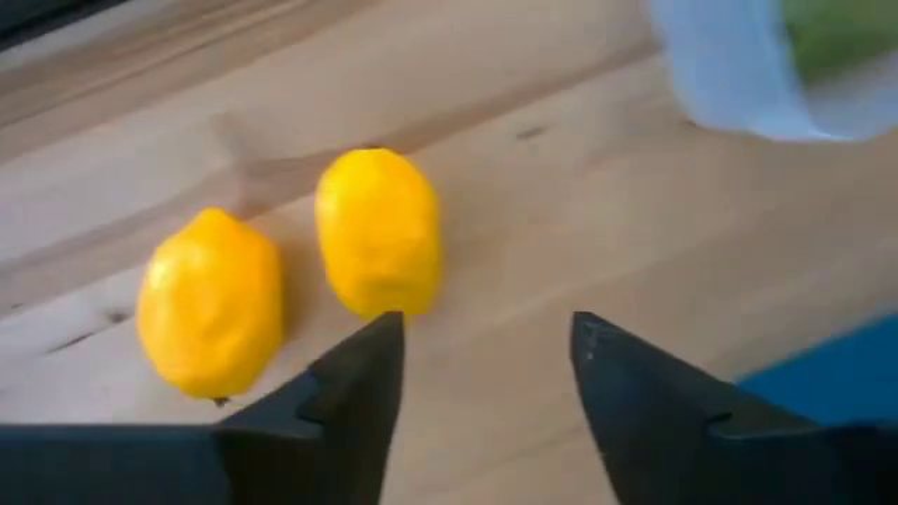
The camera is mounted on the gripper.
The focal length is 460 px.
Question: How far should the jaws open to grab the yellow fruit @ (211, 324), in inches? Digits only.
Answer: 2.1

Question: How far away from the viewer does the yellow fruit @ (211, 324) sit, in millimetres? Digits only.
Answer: 158

